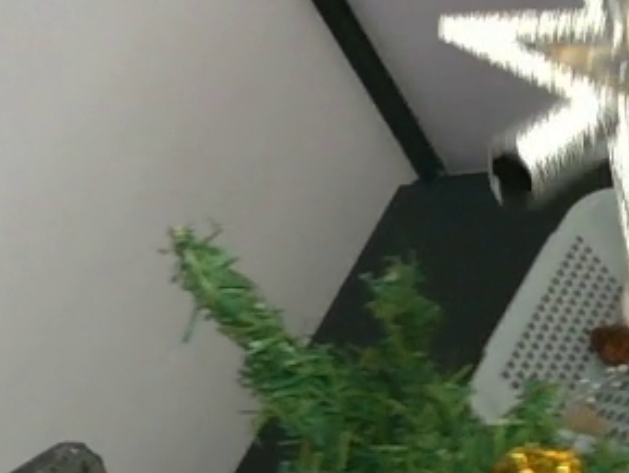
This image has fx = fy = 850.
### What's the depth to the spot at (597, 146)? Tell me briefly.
Roughly 5.9 inches from the viewpoint.

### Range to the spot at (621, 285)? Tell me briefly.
About 30.7 inches from the camera.

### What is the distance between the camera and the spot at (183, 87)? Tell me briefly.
I'd say 35.6 inches.

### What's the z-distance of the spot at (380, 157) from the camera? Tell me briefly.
45.2 inches or so.

